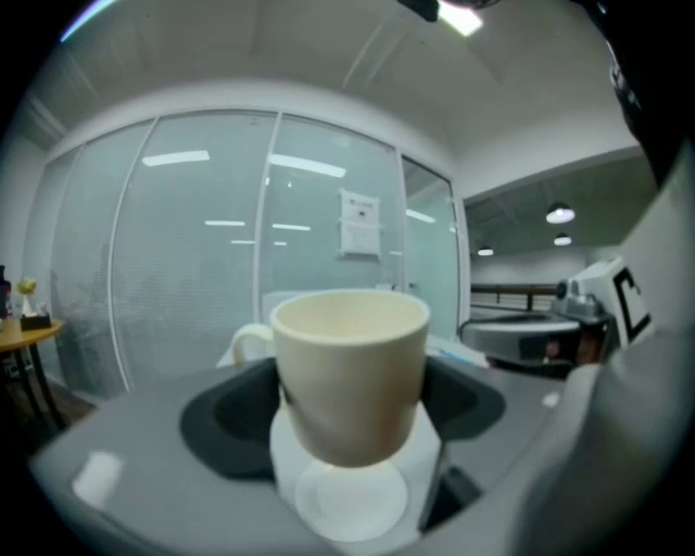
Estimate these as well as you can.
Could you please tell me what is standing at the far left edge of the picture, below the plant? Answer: It is a small table with a yellowish-brown wooden top and dark legs.
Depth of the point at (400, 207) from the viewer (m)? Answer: 1.28
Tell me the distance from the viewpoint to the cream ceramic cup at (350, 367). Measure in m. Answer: 0.05
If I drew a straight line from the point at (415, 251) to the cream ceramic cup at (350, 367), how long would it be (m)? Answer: 2.21
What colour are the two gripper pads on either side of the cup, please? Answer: The gripper pads are black.
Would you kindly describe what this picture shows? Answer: A wide-angle wrist view shows a gripper around a cup with a handle, in an indoor space with glass partition walls and ceiling lights.
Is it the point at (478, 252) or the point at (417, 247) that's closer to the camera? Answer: point at (417, 247)
